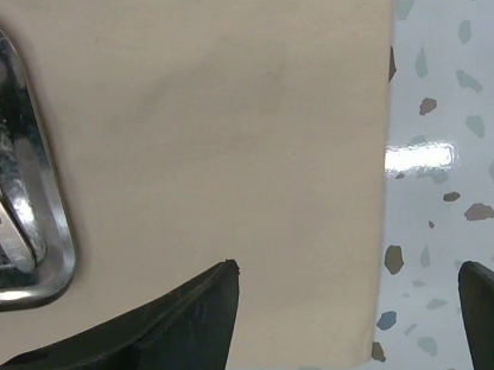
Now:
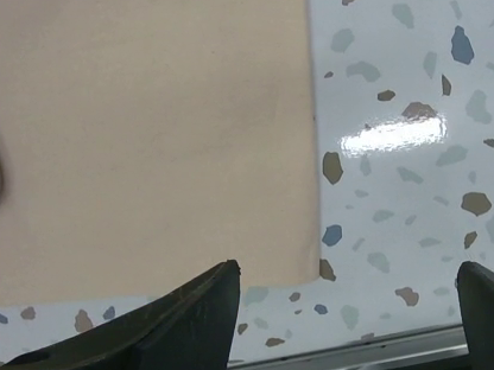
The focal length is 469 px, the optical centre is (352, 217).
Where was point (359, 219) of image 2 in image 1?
[413, 307]
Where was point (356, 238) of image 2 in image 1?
[409, 324]
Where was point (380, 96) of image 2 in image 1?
[446, 197]
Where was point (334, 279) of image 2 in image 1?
[384, 360]
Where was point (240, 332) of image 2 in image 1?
out of view
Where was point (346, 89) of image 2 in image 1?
[415, 189]
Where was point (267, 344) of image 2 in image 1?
out of view
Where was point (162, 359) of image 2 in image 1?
on the gripper
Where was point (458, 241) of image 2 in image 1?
out of view
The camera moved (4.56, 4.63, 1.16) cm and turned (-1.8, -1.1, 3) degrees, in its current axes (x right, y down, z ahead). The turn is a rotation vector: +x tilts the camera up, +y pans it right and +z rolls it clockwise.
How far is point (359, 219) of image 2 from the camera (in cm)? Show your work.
Match in image 1: (413, 307)
Lens distortion: small
With the camera's turn undone = (413, 307) rotated by (1.8, 1.1, -3) degrees = (426, 289)
Shift in y = 289 - 219 = 70 px
Pixels from centre = 289 - 217 = 72 px
Depth = (focal length * move down - pixels from centre * move ahead) / shift = (469 * 4.63 - 72 * 1.16) / 70 = (2171.47 - 83.52) / 70 = 2087.95 / 70 = 29.8 cm
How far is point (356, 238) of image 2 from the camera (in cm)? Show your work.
Match in image 1: (409, 324)
Lens distortion: small
With the camera's turn undone = (409, 324) rotated by (1.8, 1.1, -3) degrees = (423, 306)
Shift in y = 306 - 238 = 68 px
Pixels from centre = 306 - 217 = 89 px
Depth = (focal length * move down - pixels from centre * move ahead) / shift = (469 * 4.63 - 89 * 1.16) / 68 = (2171.47 - 103.24) / 68 = 2068.23 / 68 = 30.4 cm
